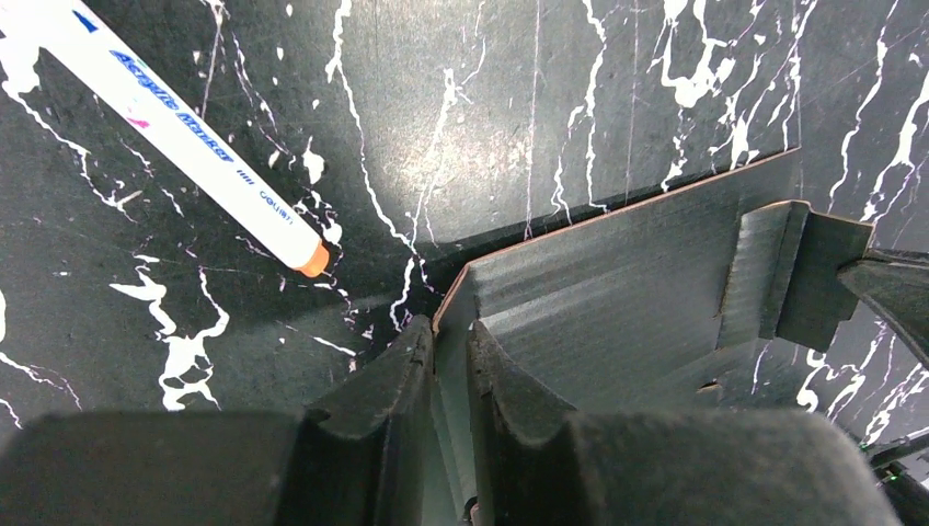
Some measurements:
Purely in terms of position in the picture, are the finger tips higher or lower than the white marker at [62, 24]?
Lower.

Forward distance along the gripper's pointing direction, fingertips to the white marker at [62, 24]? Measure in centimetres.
Approx. 2.4 centimetres.

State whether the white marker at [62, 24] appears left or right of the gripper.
Left.

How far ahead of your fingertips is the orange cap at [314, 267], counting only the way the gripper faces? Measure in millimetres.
Approx. 9 millimetres.

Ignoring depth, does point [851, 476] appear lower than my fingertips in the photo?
Yes.

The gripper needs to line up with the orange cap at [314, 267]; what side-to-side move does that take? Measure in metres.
0.040 metres left.

